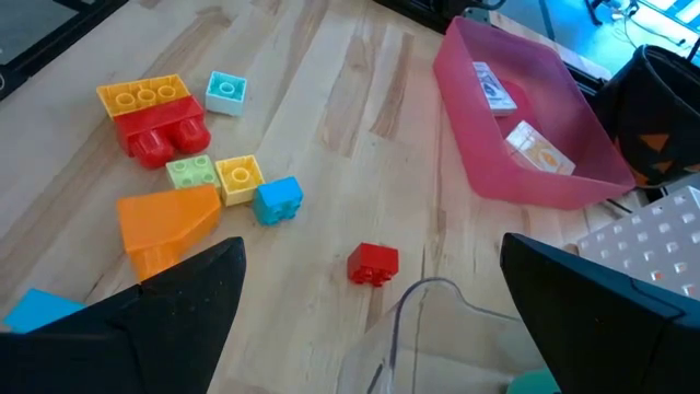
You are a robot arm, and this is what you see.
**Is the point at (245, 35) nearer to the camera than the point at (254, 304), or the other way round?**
The point at (254, 304).

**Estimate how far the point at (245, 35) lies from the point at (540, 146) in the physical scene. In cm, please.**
38.5 centimetres.

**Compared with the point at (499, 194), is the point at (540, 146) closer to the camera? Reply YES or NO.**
NO.

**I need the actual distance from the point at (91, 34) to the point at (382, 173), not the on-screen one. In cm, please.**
30.6 centimetres.

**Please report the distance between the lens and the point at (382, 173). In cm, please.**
36.6 centimetres.

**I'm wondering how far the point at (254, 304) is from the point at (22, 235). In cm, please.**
15.4 centimetres.

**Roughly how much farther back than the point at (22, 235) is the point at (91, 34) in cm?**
10.3 centimetres.

